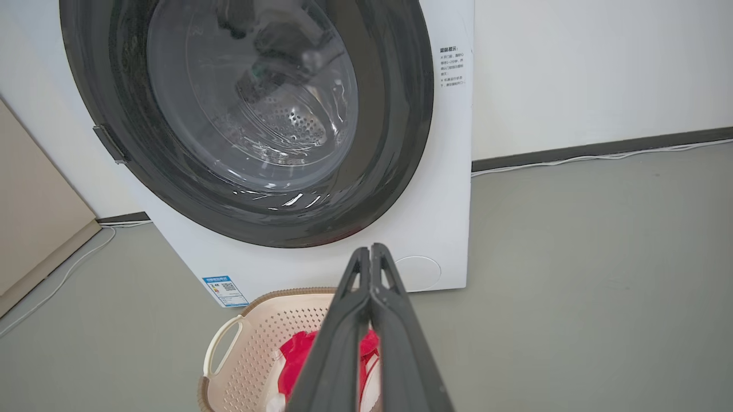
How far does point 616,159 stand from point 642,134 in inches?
6.28

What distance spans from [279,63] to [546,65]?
2.455ft

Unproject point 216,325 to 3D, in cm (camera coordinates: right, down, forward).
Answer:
(-36.4, 29.3, 67.9)

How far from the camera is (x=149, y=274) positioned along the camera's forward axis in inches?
34.63

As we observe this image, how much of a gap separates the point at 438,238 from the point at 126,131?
0.55 meters

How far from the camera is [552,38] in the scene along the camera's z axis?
28.55 inches

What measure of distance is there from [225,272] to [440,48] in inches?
24.12

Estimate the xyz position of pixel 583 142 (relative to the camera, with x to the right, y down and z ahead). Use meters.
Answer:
(0.718, -0.205, 0.910)

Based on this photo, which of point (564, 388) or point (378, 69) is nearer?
point (378, 69)

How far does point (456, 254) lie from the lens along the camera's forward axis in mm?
569

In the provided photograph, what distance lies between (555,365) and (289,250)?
0.53 m

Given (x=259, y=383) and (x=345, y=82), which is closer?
(x=345, y=82)

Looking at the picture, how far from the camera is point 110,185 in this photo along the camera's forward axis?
106.7cm

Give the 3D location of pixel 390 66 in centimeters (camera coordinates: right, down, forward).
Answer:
(3.0, -16.7, 33.6)

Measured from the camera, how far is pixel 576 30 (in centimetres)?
70.9

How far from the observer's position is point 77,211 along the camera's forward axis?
1.08 m

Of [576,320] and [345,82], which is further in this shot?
[576,320]

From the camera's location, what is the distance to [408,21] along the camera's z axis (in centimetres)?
30.3

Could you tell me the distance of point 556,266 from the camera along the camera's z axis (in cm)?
61.9

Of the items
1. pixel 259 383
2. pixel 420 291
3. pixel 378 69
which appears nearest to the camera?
pixel 378 69

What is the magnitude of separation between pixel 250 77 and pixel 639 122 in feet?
3.70

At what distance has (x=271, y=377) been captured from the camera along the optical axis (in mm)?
536

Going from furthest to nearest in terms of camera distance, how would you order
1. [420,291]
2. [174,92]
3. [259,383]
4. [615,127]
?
[615,127], [420,291], [259,383], [174,92]
